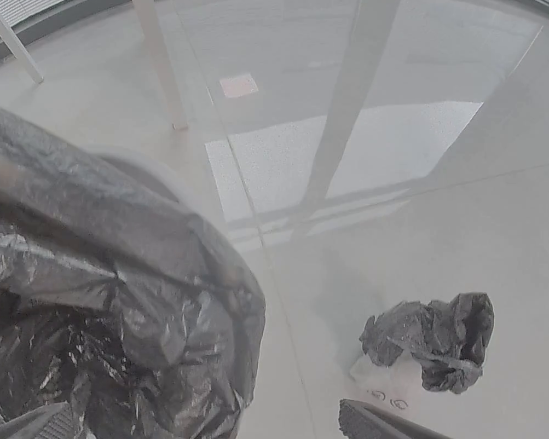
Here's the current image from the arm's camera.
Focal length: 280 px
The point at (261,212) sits forty-three centimetres from the camera.
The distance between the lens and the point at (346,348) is thirty-five centimetres.
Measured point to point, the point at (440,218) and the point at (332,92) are thirty centimetres apart.
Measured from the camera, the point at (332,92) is fifty-six centimetres away.
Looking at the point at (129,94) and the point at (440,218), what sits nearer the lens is the point at (440,218).
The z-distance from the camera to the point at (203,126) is fifty centimetres.
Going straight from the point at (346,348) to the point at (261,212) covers twenty-two centimetres.
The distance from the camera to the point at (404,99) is fifty-seven centimetres.
